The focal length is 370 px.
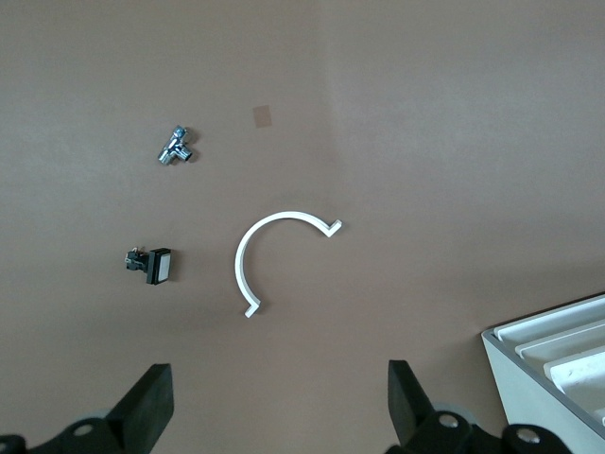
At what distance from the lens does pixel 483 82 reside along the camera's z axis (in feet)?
1.710

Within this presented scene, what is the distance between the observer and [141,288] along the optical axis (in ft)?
1.851

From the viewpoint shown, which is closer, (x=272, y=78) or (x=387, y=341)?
(x=272, y=78)

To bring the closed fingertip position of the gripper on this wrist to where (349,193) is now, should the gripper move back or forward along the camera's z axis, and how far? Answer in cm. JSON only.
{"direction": "forward", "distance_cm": 37.8}

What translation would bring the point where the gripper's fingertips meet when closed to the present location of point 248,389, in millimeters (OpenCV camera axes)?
(-81, 190, 418)

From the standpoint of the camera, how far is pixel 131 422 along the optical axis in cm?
11.6

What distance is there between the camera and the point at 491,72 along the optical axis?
1.705 ft

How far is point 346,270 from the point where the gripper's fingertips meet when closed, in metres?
0.399

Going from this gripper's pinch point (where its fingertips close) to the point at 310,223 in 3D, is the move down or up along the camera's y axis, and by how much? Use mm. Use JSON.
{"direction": "up", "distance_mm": 73}

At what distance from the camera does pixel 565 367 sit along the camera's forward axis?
410 mm

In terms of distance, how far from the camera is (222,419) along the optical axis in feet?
1.933

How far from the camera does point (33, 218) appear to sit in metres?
0.553

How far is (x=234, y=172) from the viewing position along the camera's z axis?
54.1 centimetres

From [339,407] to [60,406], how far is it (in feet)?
1.487

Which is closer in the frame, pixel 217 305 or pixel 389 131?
pixel 389 131

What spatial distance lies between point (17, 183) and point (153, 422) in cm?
57.9

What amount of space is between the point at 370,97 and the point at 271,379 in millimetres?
455

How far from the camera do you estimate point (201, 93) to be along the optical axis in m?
0.528

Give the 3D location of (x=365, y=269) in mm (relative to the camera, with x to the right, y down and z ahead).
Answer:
(91, 57, 556)

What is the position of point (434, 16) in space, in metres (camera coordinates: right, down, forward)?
(0.182, -0.302, 0.511)

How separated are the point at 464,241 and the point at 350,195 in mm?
186

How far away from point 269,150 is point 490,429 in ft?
1.848

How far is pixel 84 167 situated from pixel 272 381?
1.429ft

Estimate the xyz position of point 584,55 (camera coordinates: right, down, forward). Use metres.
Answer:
(0.395, -0.249, 0.515)
